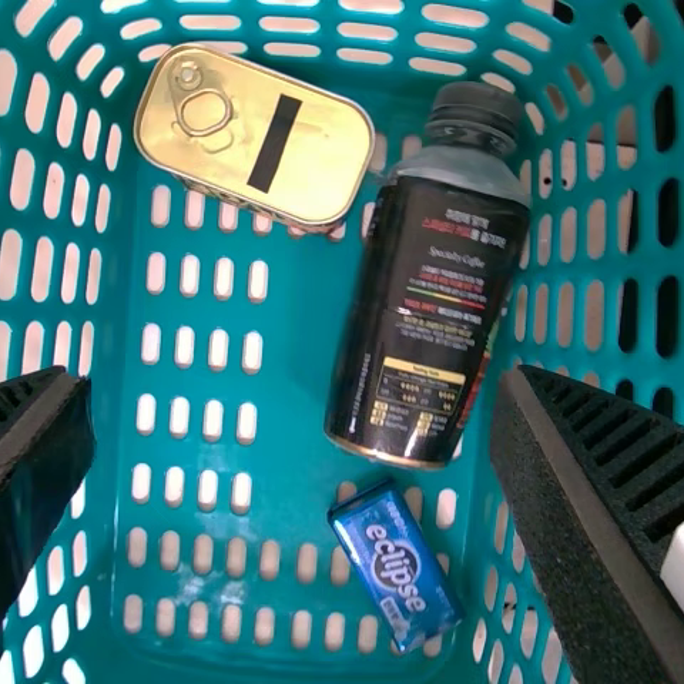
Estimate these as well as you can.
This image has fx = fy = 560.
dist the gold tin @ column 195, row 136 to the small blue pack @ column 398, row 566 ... 223 mm.
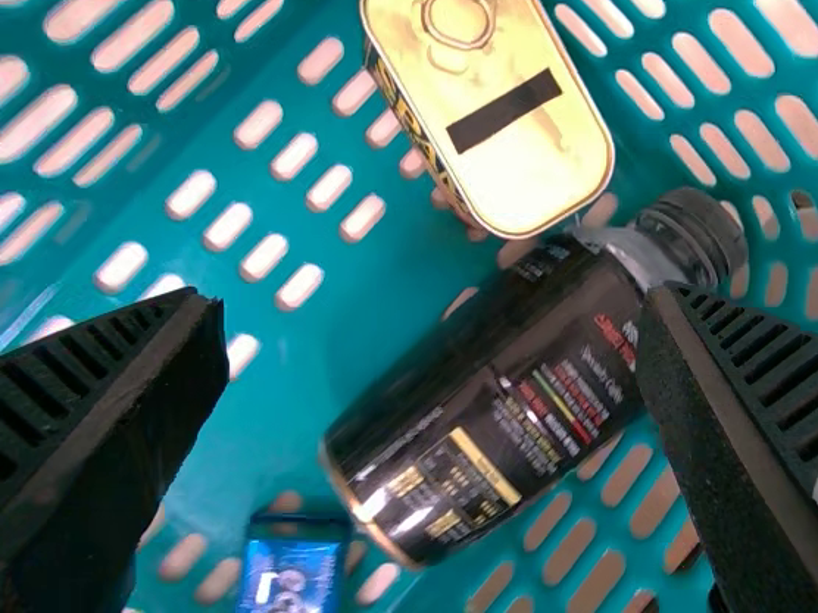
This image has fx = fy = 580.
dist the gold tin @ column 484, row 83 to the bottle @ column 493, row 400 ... 104 mm.
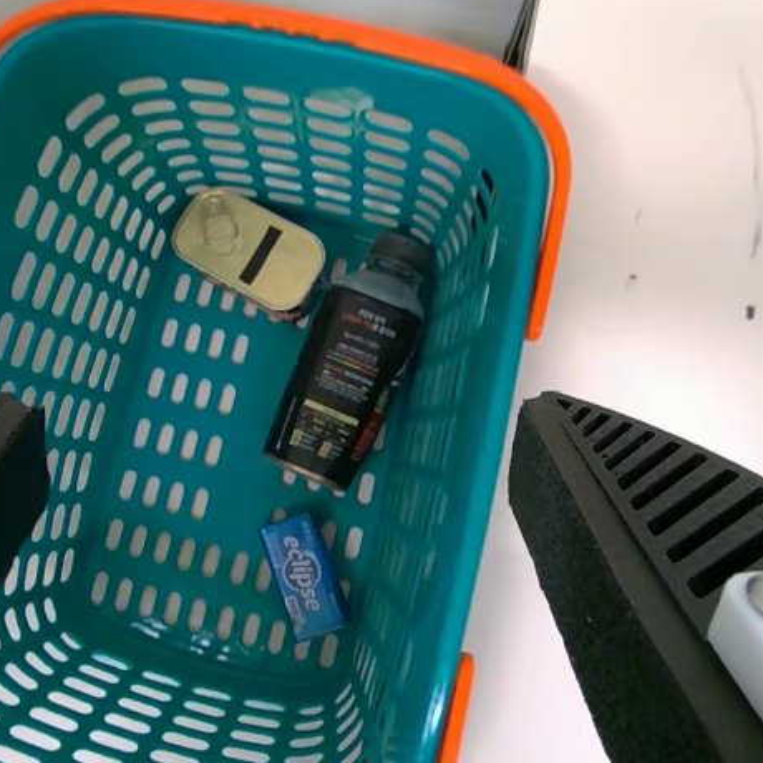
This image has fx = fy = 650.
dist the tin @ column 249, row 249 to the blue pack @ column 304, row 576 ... 216 mm.
